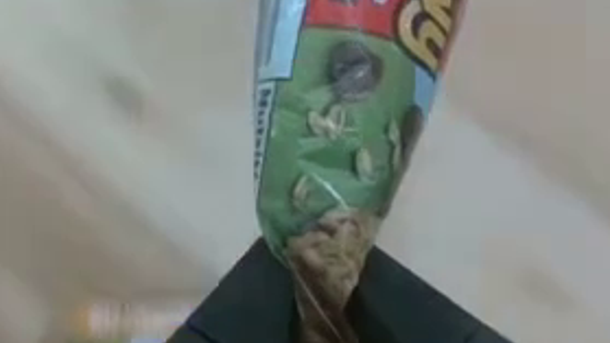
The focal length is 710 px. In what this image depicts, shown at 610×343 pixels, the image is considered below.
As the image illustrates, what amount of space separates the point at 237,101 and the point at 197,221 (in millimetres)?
36

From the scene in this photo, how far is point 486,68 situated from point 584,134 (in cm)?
3.0

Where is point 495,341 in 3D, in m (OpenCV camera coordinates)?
(0.019, 0.017, 0.075)

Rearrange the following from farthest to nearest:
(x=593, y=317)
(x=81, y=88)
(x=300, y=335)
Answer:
(x=81, y=88) > (x=593, y=317) > (x=300, y=335)

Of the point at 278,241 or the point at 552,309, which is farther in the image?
the point at 552,309

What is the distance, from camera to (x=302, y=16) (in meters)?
0.098

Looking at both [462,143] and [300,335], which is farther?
[462,143]

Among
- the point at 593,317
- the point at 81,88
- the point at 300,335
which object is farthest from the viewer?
the point at 81,88

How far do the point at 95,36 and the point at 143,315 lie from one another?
0.279 ft

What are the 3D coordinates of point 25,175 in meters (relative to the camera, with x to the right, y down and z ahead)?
(-0.080, 0.001, 0.196)

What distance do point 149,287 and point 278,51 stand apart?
0.104 m

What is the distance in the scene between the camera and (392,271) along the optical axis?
0.306ft

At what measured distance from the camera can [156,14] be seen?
0.209 metres

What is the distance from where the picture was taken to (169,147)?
0.643 feet

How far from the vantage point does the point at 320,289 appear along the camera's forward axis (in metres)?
0.093

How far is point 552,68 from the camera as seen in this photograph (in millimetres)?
196

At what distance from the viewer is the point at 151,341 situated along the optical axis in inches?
6.81

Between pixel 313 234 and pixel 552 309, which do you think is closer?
pixel 313 234

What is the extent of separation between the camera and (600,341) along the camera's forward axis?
0.176 metres

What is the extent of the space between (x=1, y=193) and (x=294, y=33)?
0.428ft

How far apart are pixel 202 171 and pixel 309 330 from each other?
111 millimetres

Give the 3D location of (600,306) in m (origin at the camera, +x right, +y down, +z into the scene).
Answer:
(0.070, 0.032, 0.178)

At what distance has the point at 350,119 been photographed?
0.315 feet
